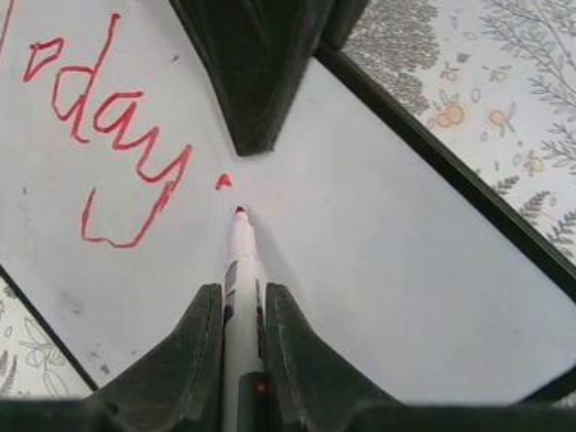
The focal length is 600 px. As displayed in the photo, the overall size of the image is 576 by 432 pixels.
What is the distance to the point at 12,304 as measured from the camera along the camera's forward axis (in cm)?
30.5

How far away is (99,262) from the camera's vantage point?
0.848 feet

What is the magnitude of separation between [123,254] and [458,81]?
0.708 feet

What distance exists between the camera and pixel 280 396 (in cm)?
8.1

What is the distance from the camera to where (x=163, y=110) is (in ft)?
0.688

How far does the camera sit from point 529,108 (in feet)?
1.133

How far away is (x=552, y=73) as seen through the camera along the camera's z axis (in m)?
0.352

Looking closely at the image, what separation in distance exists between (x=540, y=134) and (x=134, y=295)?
23.9 cm

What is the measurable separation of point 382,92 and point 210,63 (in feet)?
0.173

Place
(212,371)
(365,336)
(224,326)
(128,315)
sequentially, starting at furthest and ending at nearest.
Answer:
(128,315), (365,336), (224,326), (212,371)

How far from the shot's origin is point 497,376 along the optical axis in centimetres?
17.2

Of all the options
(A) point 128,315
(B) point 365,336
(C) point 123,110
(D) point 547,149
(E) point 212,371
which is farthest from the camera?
(D) point 547,149

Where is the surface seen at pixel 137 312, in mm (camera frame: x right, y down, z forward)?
(-65, 41, 253)

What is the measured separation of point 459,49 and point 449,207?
0.714 feet

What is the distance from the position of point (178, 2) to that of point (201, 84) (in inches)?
1.20

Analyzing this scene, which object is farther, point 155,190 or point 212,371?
point 155,190

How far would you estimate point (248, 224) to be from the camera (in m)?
0.184

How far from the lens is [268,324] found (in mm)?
118

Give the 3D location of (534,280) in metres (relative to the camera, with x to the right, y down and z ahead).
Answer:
(0.065, 0.017, 0.160)

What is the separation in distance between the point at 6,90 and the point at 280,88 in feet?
0.482

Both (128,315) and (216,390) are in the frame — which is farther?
(128,315)

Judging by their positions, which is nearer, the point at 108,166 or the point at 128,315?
the point at 108,166

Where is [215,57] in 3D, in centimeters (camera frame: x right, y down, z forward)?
(-2.2, -4.8, 18.0)
